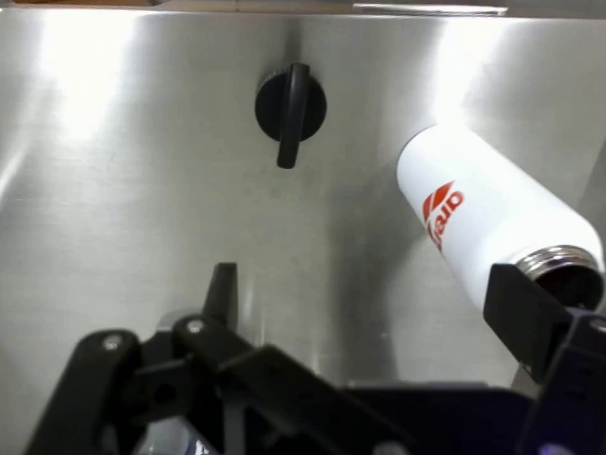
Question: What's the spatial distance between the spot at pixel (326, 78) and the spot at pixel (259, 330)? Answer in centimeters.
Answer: About 32.0 centimeters.

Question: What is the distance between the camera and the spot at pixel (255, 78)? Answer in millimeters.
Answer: About 439 millimeters.

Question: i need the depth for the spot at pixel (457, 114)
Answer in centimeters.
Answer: About 46.8 centimeters.

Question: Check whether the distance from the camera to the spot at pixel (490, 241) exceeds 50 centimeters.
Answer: No.

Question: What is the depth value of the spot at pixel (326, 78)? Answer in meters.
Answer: About 0.443 meters.

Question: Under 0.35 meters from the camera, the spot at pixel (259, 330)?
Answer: No.

